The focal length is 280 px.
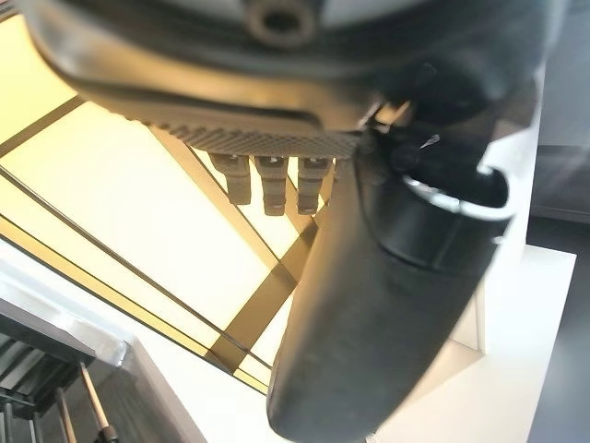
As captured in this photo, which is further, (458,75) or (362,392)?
(362,392)

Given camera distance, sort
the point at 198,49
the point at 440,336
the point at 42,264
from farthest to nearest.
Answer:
the point at 42,264, the point at 440,336, the point at 198,49

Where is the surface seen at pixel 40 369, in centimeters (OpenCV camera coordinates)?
(-33.2, 16.6, 34.8)

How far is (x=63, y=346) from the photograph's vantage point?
0.362 metres

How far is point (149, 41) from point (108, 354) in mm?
523

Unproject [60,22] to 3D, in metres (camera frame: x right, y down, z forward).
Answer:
(-0.034, -0.029, 0.038)

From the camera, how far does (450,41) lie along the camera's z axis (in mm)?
39

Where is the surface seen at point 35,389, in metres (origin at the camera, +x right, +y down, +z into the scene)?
(-0.335, 0.190, 0.345)

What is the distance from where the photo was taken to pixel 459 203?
4.7cm

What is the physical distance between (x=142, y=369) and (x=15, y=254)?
23.3 centimetres

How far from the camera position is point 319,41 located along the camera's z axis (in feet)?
0.127

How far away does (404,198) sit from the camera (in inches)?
1.90

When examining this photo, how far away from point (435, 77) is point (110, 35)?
47mm

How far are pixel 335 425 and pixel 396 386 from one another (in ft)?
0.108

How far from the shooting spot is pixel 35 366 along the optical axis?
0.344 meters

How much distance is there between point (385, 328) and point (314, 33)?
0.177 ft

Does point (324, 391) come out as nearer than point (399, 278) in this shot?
No

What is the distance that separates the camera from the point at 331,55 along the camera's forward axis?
1.60 inches

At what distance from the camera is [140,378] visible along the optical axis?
0.402 m

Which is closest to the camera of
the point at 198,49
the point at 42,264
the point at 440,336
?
the point at 198,49

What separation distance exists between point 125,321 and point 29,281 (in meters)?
0.170

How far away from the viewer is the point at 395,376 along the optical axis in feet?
0.218

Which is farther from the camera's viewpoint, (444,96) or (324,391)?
(324,391)
